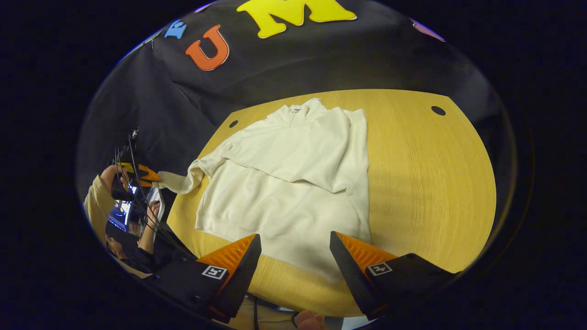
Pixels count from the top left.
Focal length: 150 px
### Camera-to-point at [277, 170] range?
34.8 centimetres

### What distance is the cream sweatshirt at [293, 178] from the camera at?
30.9 centimetres

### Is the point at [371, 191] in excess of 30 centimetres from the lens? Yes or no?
No

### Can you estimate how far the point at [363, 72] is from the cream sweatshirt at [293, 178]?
50.5 centimetres

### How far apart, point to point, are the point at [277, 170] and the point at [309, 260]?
23.5 centimetres

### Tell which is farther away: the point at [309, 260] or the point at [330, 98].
The point at [330, 98]

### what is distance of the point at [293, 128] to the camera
43.2 centimetres

